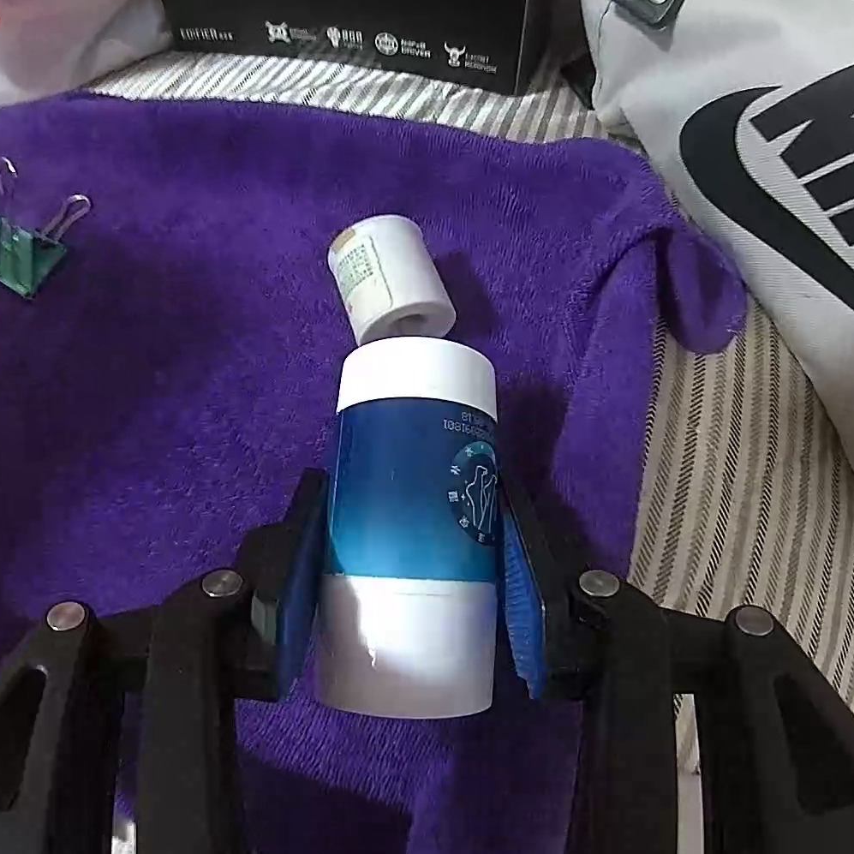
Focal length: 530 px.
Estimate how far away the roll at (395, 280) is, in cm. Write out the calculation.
True size ~ 2.7 cm
Opposite edges: (342, 299), (435, 266)
Size in pixels = sqrt((435 - 342)**2 + (299 - 266)**2) = 99 px
Depth = focal length * true size / size in pixels = 530 * 2.7 / 99 = 14.5 cm
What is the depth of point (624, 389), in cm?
11.8
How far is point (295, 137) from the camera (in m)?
0.170
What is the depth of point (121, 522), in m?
0.132
